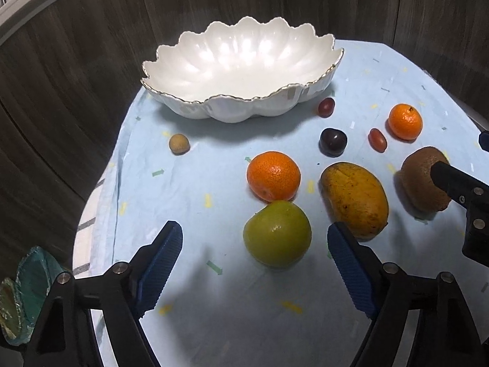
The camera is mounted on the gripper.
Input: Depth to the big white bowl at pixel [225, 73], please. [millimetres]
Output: 351 mm
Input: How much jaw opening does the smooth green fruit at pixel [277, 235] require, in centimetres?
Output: 4.5 cm
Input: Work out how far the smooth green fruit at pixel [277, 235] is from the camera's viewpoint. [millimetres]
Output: 131 mm
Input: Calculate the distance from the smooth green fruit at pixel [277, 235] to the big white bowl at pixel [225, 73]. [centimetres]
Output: 30.4 cm
